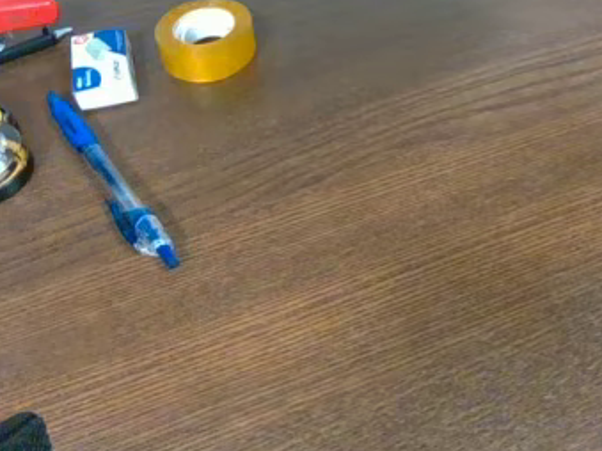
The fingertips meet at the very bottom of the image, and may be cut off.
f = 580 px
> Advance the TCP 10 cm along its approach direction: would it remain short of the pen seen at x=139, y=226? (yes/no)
Yes
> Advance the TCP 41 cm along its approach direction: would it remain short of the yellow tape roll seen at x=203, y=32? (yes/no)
No
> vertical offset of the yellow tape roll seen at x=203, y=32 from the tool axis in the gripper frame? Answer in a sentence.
The up/down move of the end effector in its own frame that lines it up with the yellow tape roll seen at x=203, y=32 is 0.033 m up.
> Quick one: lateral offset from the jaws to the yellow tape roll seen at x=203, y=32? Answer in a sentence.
Measured sideways from the fingers, the position of the yellow tape roll seen at x=203, y=32 is 0.078 m left.
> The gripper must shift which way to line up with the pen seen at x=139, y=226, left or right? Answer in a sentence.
Relative to the end effector, the pen seen at x=139, y=226 falls on the left.
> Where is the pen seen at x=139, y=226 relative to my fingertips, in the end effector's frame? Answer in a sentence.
The fingertips will meet the pen seen at x=139, y=226 after a gripper-frame move of 0.088 m left, 0.035 m down and 0.159 m forward.
